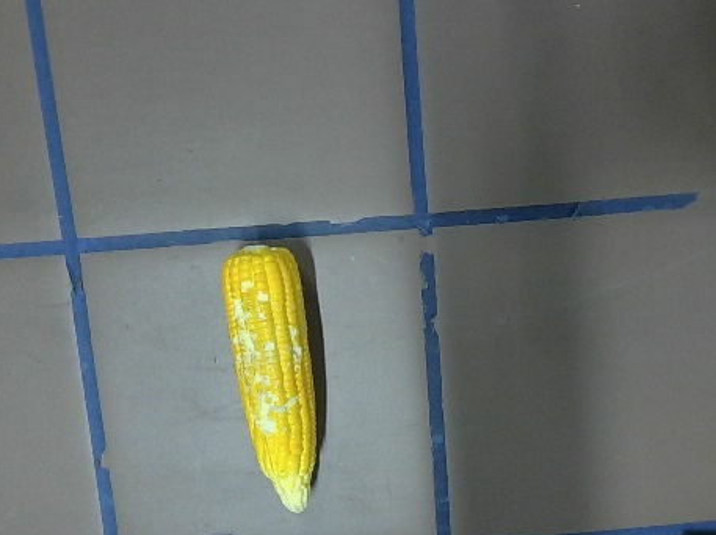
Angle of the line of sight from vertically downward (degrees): 10
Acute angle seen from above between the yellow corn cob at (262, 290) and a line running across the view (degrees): 83
